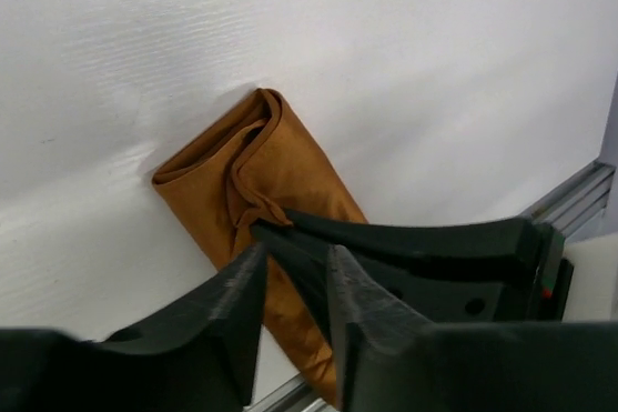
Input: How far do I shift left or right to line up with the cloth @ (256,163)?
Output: I'd say 2.1 cm left.
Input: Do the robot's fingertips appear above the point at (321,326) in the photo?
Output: Yes.
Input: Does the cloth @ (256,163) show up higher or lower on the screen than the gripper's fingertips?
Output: In the picture, the cloth @ (256,163) appears higher than the gripper's fingertips.
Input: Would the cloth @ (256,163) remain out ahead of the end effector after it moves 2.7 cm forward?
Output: Yes
